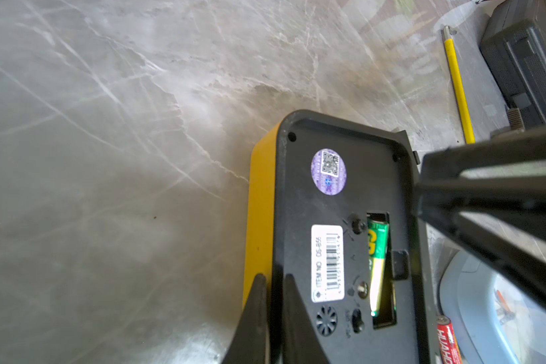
Question: In this image, is the green battery at (376, 255) less than 9 centimeters from the tips of the fingers?
[A] Yes
[B] No
Answer: [A]

